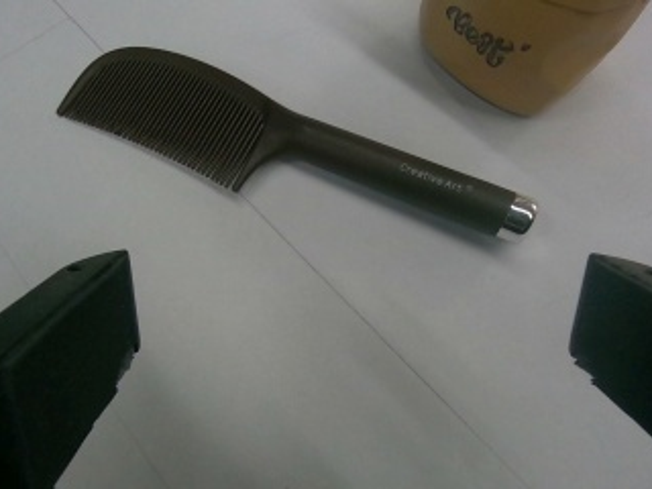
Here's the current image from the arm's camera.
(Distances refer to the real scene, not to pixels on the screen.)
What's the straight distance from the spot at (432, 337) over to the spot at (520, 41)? roughly 4.6in
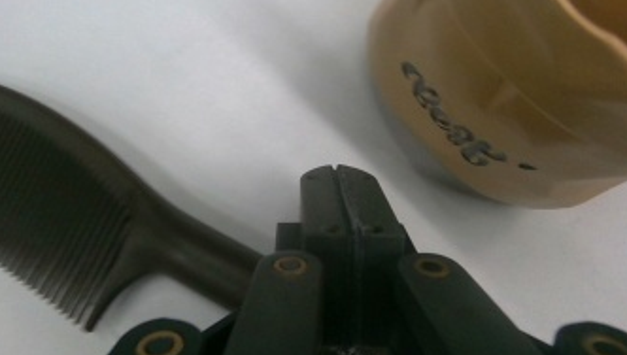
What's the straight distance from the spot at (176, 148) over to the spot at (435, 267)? roughly 3.8in
